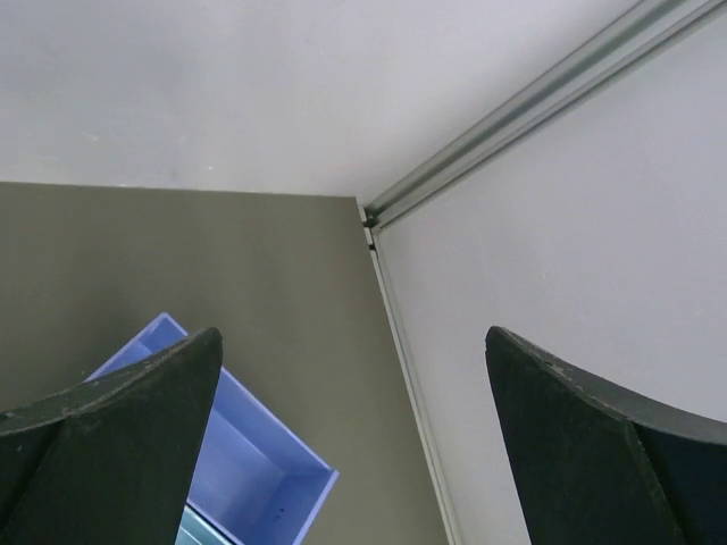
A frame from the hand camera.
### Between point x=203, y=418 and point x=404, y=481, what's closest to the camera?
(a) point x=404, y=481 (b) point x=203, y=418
(b) point x=203, y=418

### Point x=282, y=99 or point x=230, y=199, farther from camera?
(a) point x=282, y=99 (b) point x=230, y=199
(b) point x=230, y=199

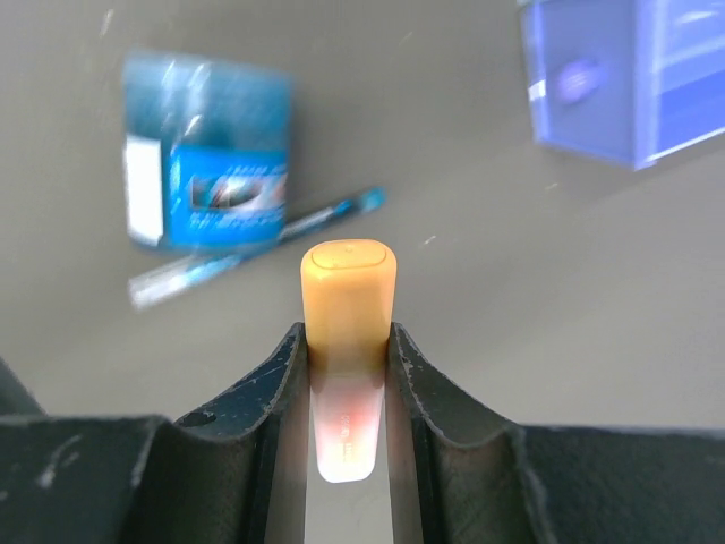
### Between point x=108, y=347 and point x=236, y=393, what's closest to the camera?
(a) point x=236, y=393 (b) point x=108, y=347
(a) point x=236, y=393

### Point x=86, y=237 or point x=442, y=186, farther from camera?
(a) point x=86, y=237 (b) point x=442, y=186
(b) point x=442, y=186

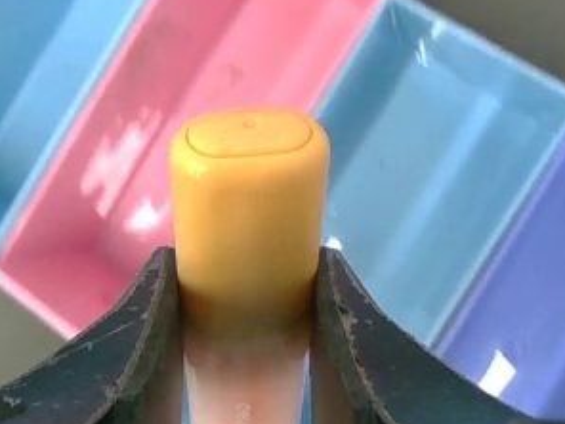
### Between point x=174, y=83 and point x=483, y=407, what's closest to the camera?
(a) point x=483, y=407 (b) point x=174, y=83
(a) point x=483, y=407

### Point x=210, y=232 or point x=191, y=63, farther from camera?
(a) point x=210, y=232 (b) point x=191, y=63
(b) point x=191, y=63

